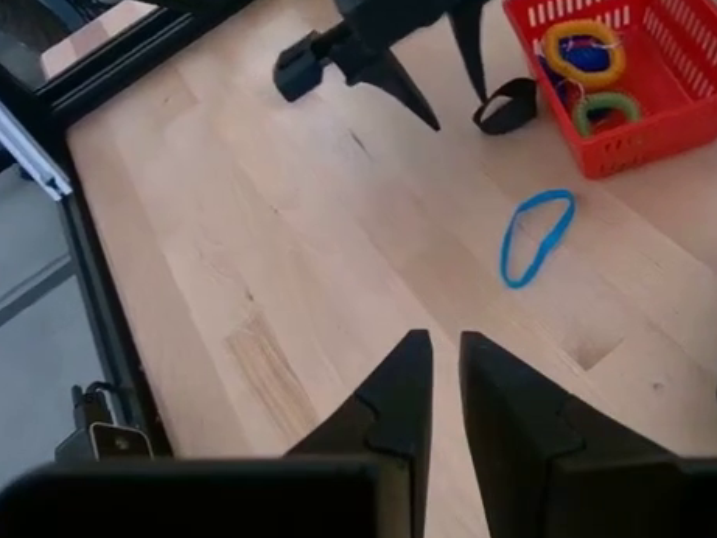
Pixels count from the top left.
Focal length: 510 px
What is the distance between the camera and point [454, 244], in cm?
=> roughly 33.9 centimeters
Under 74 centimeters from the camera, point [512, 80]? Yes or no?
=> yes
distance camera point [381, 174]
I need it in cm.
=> roughly 39.3 centimeters
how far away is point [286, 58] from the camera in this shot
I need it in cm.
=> roughly 32.4 centimeters
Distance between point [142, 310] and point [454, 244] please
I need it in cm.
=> roughly 25.3 centimeters
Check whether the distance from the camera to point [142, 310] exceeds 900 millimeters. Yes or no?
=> no
